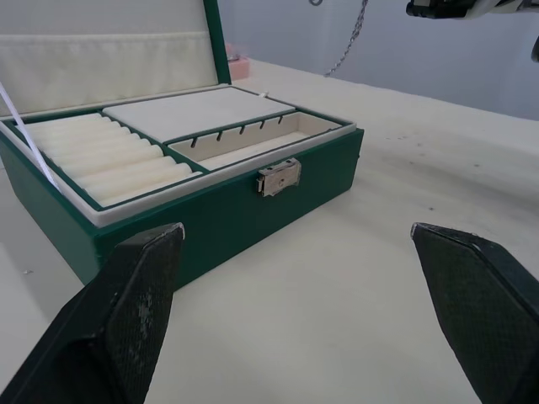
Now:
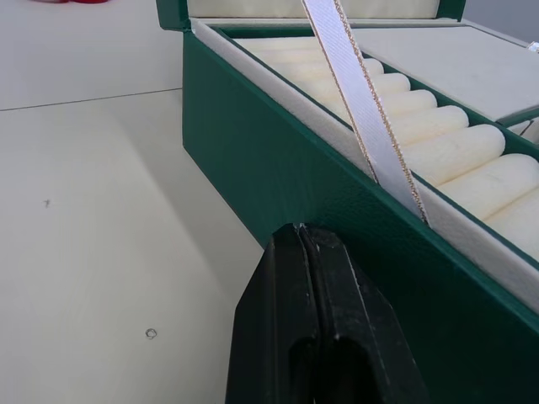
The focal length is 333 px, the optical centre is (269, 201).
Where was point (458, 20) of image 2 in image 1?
[228, 83]
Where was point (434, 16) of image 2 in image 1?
[216, 84]
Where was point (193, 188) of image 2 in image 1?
[22, 217]
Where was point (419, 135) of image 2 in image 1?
[114, 156]
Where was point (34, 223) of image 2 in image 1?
out of view
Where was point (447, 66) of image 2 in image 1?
[177, 117]
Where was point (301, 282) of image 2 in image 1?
on the gripper
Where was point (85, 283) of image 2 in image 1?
out of view
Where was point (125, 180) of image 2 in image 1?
out of view
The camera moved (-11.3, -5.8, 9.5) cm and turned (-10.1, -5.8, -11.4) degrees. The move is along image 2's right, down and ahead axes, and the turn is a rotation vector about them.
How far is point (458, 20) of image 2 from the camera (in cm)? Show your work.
In image 1: (228, 83)
Lens distortion: small
Without the rotation = (228, 83) rotated by (10.1, 5.8, 11.4) degrees = (292, 10)
Parallax in x = 292 - 458 = -166 px
Pixels from centre = 292 - 269 = 23 px
Depth = (focal length * move right - pixels from centre * move ahead) / parallax = (333 * (-11.3) - 23 * 9.5) / (-166) = (-3762.9 - 218.5) / (-166) = -3981.4 / (-166) = 24.0 cm
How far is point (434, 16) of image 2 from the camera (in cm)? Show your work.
In image 1: (216, 84)
Lens distortion: small
Without the rotation = (216, 84) rotated by (10.1, 5.8, 11.4) degrees = (279, 9)
Parallax in x = 279 - 434 = -155 px
Pixels from centre = 279 - 269 = 10 px
Depth = (focal length * move right - pixels from centre * move ahead) / parallax = (333 * (-11.3) - 10 * 9.5) / (-155) = (-3762.9 - 95) / (-155) = -3857.9 / (-155) = 24.9 cm
